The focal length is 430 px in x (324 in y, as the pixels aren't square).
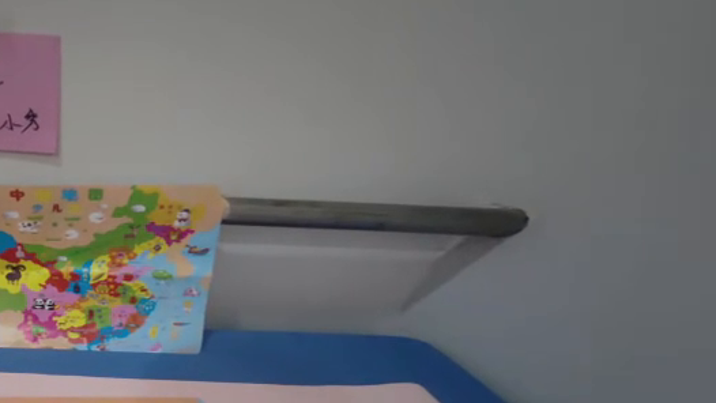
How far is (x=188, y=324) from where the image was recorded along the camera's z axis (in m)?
0.514

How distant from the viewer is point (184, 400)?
1.308 feet

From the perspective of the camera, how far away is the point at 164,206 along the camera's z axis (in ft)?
1.589

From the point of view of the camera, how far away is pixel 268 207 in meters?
0.562

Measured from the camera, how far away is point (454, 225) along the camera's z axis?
0.664m

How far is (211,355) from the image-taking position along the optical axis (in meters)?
0.522

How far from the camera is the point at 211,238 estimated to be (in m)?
0.520
